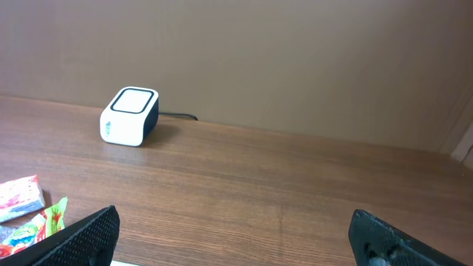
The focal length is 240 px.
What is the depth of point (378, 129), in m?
0.612
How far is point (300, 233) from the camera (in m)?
0.330
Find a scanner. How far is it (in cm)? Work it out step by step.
Location: (131, 117)
Opposite edges: (102, 112), (157, 119)
Size in pixels = √((157 − 102)² + (119 − 112)²) = 55 px
Physical size ≈ 11.0 cm
Depth = focal length × physical size ÷ size in pixels = 240 × 11.0 ÷ 55 = 48.0 cm
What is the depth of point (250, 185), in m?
0.413
